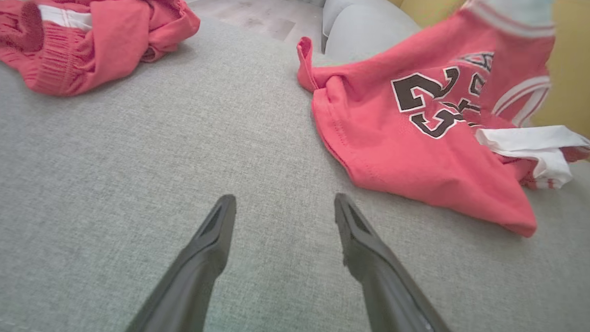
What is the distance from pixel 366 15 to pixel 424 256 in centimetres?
121.9

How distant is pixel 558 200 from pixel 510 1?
248 millimetres

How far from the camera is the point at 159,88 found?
0.204 metres

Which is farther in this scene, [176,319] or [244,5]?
[244,5]

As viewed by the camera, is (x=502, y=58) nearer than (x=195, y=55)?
No

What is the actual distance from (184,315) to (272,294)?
0.078m

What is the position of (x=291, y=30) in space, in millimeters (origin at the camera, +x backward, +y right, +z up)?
(-1960, -28, 1033)

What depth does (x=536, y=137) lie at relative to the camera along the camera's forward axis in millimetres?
260

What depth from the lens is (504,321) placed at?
0.493 ft

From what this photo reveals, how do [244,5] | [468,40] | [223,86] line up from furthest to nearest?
[244,5]
[468,40]
[223,86]

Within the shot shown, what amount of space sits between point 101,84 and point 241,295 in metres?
0.192

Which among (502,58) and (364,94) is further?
(502,58)

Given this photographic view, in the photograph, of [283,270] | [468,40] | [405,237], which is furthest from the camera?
[468,40]

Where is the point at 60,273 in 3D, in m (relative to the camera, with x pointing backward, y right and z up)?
(-0.107, -0.112, -0.051)

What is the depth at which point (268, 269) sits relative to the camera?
13.4cm

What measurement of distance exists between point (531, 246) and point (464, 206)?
78 millimetres

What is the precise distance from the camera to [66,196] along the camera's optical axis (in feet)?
0.420

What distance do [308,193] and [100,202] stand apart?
0.124m

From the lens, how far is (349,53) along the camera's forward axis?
70.4cm

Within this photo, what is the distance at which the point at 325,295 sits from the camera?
13.3 centimetres

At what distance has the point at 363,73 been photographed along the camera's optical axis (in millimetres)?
274

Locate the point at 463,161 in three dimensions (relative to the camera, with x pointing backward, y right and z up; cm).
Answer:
(-23.2, 15.4, 0.4)

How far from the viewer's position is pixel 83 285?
0.107 metres
